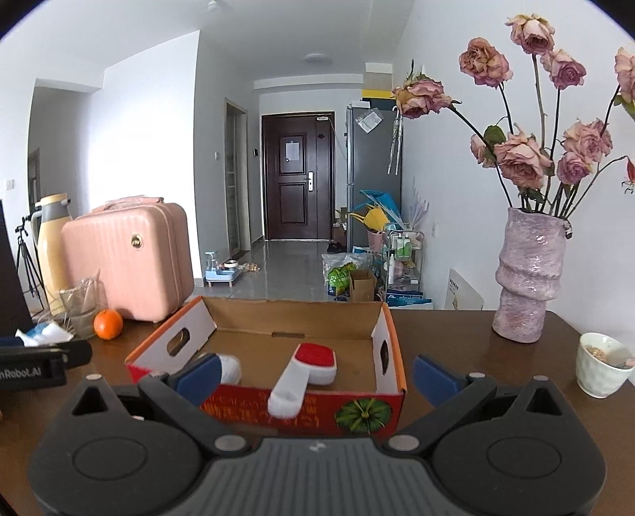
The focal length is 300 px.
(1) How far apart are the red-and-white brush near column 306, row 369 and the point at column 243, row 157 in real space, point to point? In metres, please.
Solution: 4.1
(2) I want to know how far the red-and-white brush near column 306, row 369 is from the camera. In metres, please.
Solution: 0.3
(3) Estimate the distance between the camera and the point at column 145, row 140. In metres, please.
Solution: 2.3
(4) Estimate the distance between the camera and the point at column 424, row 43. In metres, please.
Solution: 1.4
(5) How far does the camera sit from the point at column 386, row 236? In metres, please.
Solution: 2.1
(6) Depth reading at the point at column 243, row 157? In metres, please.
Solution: 3.8
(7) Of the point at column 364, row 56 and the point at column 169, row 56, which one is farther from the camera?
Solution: point at column 364, row 56
